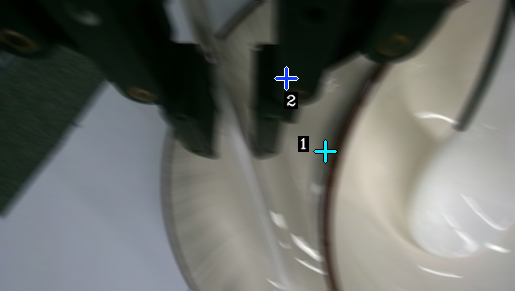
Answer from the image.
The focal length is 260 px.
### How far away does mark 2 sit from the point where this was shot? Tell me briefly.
Mark 2 sits about 64 mm away.

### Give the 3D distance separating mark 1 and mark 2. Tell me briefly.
The distance is about 79 mm.

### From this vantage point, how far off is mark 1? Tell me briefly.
Its depth is about 135 mm.

